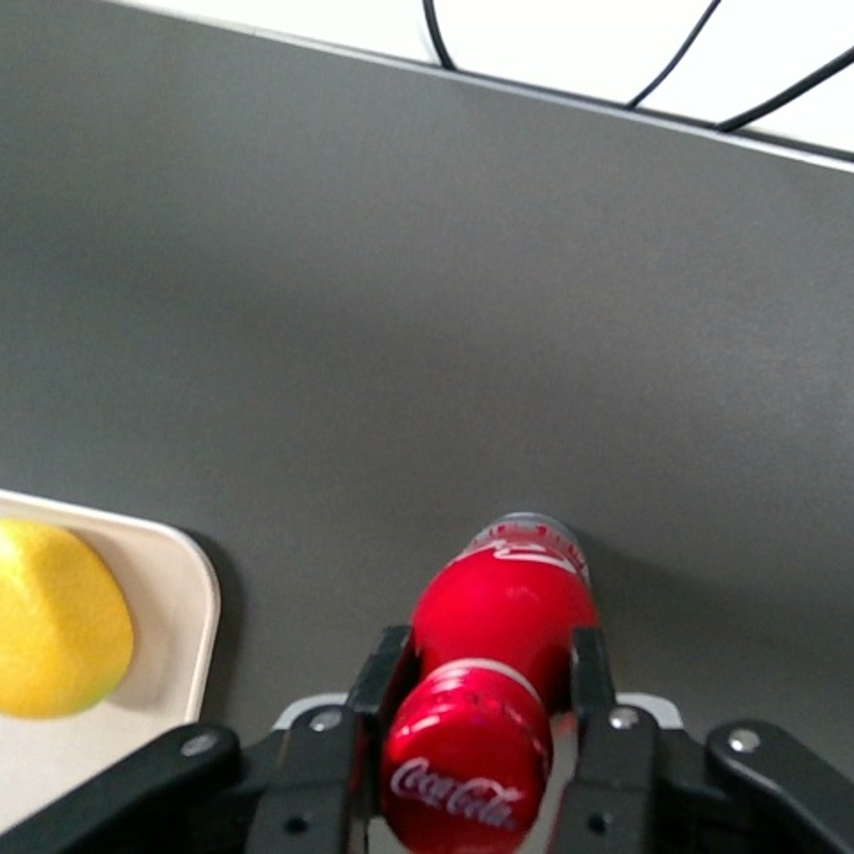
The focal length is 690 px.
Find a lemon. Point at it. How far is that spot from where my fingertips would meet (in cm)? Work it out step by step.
Where the fingertips would meet: at (482, 663), depth ≈ 15.5 cm
Lemon: at (41, 632), depth ≈ 25.1 cm
Ahead = object depth − fingertip depth = 25.1 − 15.5 = 9.6 cm
Right of the fingertips ≈ -17.0 cm
Down from the fingertips ≈ 2.3 cm
Distance = √(ahead² + right² + down²) = √(9.6² + (-17.0)² + 2.3²) = 19.7 cm
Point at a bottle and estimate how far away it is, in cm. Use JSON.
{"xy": [468, 748], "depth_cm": 10.6}
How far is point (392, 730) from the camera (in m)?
0.112
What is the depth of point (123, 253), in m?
0.299
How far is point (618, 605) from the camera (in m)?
0.288
